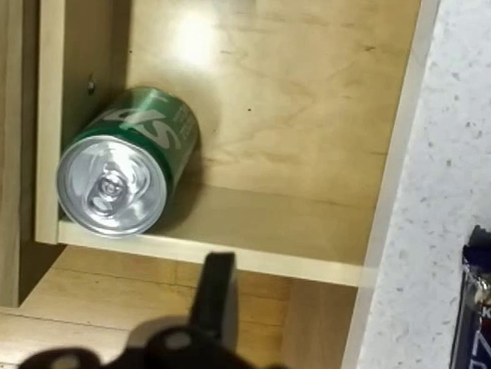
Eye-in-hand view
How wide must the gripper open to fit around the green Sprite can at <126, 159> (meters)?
0.051 m
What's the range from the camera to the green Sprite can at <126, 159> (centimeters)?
30.5 cm
